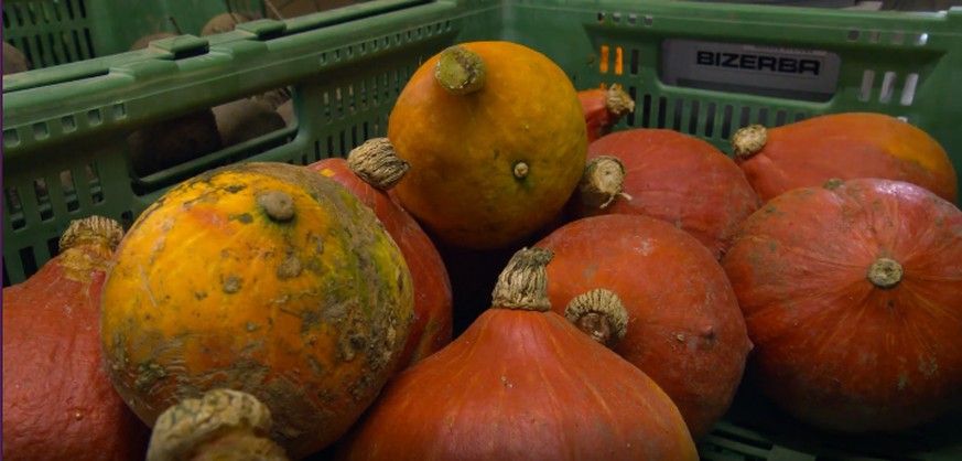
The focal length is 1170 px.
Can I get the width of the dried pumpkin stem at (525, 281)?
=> approx. 0.040 m
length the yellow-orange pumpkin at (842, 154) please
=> approx. 0.203 m
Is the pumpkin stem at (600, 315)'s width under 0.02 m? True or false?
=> false
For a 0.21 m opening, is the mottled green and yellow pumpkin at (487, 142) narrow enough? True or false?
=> true
